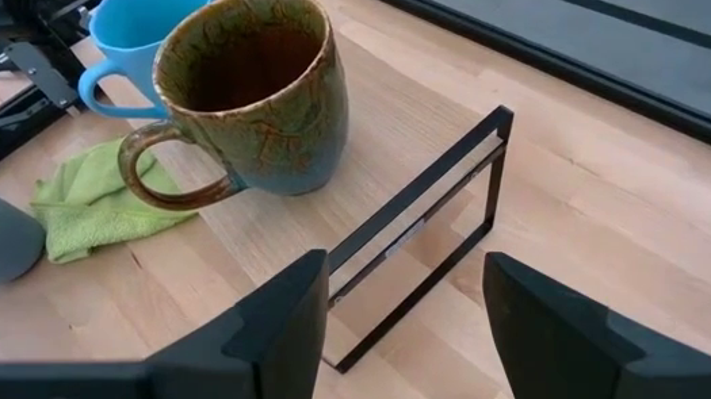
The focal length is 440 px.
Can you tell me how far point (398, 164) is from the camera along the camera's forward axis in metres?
0.310

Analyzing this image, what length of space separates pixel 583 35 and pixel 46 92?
6.445 ft

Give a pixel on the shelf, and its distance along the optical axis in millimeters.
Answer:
(405, 126), 328 millimeters

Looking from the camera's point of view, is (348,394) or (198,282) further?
(198,282)

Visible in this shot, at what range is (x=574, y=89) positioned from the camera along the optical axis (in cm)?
51.0

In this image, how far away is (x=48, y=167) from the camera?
23.24 inches

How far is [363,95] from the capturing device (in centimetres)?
35.4

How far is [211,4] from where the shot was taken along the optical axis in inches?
10.32

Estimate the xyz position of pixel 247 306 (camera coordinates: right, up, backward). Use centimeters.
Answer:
(-1.8, -1.8, -7.5)

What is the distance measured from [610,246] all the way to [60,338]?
55.6 centimetres

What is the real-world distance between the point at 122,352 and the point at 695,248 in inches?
21.93

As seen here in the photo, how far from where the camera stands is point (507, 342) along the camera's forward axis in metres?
0.091

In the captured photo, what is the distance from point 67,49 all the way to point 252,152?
0.508 metres

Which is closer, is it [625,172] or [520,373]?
[520,373]

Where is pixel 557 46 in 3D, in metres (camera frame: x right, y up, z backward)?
(0.866, 0.656, -1.838)

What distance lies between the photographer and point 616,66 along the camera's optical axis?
68.21 inches

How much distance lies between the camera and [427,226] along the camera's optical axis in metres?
0.453
